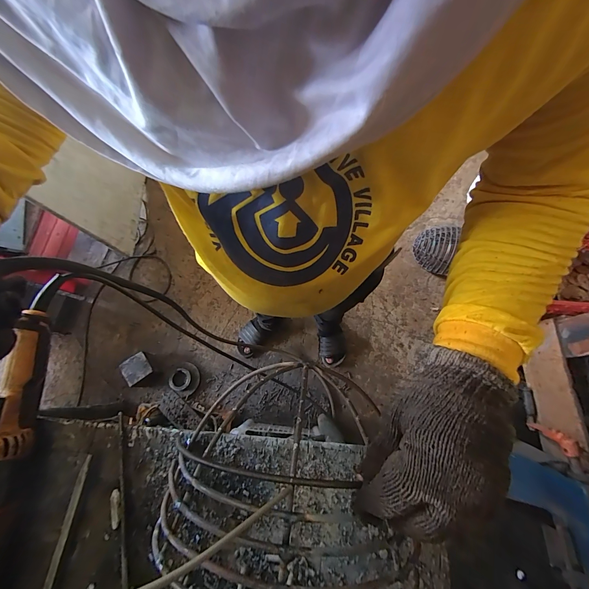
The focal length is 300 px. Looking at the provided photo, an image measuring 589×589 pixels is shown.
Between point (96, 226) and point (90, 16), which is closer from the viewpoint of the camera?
point (90, 16)

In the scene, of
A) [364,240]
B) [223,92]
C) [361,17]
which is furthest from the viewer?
[364,240]

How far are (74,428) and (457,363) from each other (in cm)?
40.9

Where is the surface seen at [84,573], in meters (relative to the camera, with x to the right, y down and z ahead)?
(-0.216, 0.287, 0.303)

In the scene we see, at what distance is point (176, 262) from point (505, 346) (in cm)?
133.6

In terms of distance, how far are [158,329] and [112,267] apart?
0.366 metres

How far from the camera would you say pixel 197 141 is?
0.207m

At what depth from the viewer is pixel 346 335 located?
4.087 ft

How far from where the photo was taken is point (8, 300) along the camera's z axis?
220mm

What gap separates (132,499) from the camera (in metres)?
0.319

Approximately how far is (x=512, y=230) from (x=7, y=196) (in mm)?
446

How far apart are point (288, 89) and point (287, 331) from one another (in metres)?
1.132

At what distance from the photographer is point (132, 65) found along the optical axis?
15.6 cm

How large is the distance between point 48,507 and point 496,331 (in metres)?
0.477

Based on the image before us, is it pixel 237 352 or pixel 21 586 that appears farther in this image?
pixel 237 352

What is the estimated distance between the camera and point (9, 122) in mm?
259

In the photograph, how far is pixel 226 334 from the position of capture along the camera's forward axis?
49.44 inches

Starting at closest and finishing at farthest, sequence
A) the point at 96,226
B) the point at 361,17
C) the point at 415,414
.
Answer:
the point at 361,17, the point at 415,414, the point at 96,226

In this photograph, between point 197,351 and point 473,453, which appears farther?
point 197,351

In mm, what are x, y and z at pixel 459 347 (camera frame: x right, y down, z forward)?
(130, 42, 233)

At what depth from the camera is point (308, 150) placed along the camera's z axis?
0.547ft

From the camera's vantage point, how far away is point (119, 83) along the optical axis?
182 millimetres

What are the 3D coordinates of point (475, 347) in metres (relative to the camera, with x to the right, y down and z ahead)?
(0.139, 0.041, 0.227)
